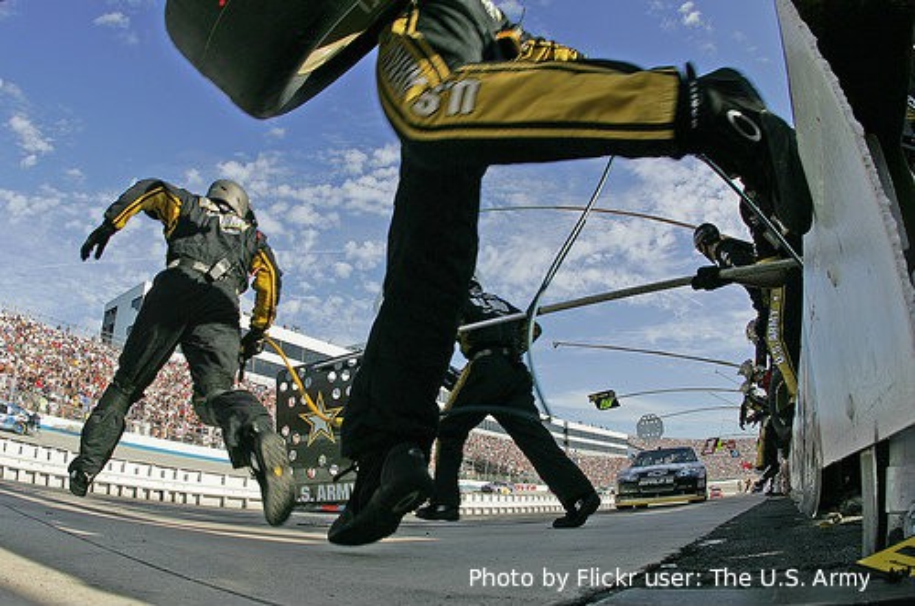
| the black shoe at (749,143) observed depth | 1.49m. |
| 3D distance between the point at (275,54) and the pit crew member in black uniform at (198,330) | 2.02m. |
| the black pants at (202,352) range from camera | 3.52m. |
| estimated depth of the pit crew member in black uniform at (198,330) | 3.55m. |
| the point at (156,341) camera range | 3.48m. |
